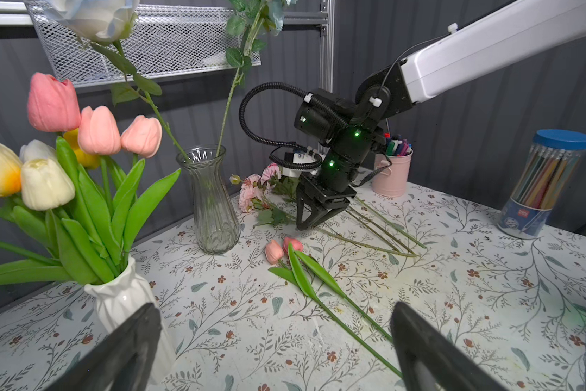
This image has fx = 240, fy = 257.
Question: If I want the fingers aimed exactly at the pink tulip at pixel [53, 110], how do I shift them without going forward, in centimeters? Format: JSON Positive means left and down.
Answer: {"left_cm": 18.6, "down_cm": -4.7}

Question: What's the straight-line gap from fingertip to the white vase, in centimeters? Format: JSON
Answer: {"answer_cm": 24.9}

Question: How far forward must the end effector still travel before its fingertips come level with the pink tulip at pixel [53, 110], in centimeters? Format: JSON
Answer: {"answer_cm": 14.1}

